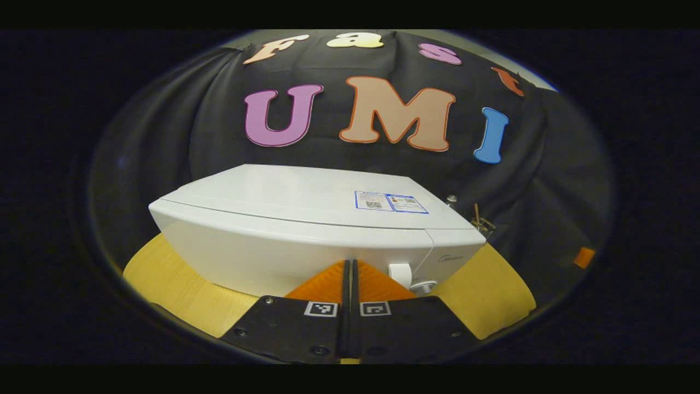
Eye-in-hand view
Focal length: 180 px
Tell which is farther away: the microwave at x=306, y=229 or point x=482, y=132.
point x=482, y=132

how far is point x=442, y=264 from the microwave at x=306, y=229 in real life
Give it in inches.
roughly 5.9 inches

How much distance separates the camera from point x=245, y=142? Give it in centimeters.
roughly 53.0 centimeters

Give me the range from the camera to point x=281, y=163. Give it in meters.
roughly 0.558 meters

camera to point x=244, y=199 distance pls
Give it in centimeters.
roughly 17.1 centimeters

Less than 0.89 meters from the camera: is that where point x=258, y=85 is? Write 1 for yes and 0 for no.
1

